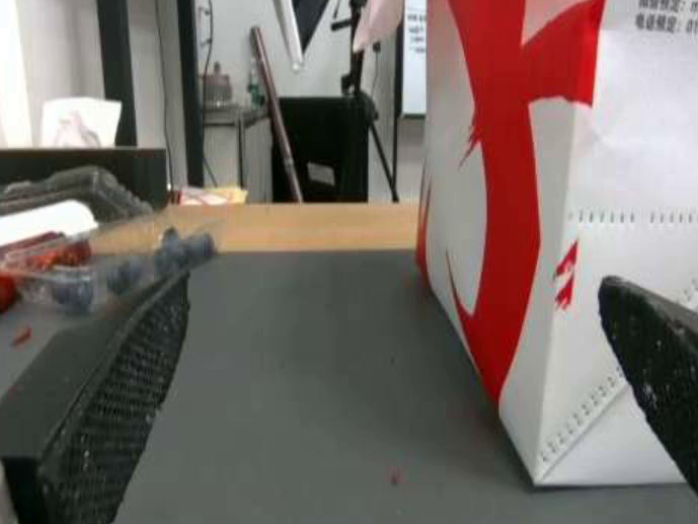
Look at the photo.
> I'd like the distance from the camera to the spot at pixel column 363, row 494.
A) 5.5 inches
B) 8.8 inches
B)
> how far is it the spot at pixel column 405, row 367 to the spot at pixel column 141, row 198
A) 20.5 inches
B) 10.6 inches
C) 2.8 inches
D) 5.4 inches
A)
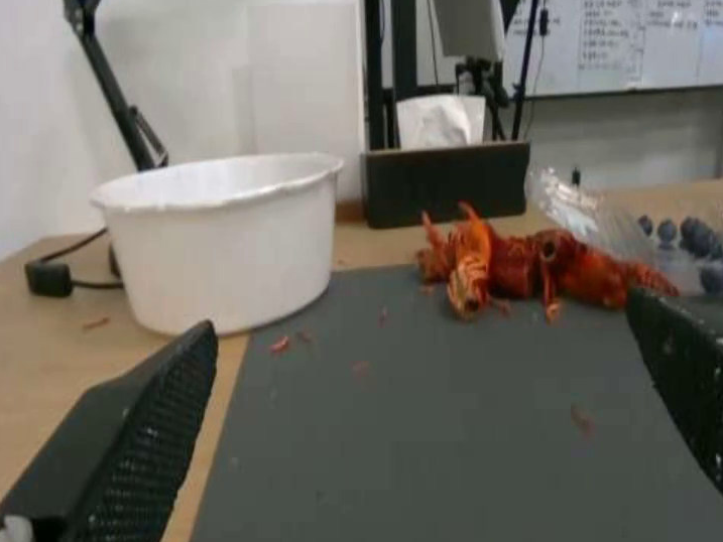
> I'd like the distance from the camera to the spot at pixel column 49, row 99.
A) 3.6 inches
B) 26.9 inches
C) 7.1 inches
D) 13.8 inches
B)
> how far is it the spot at pixel column 289, row 362 to the spot at pixel column 517, row 477
A) 28.4 inches
B) 7.1 inches
C) 14.2 inches
D) 57.0 inches
B)
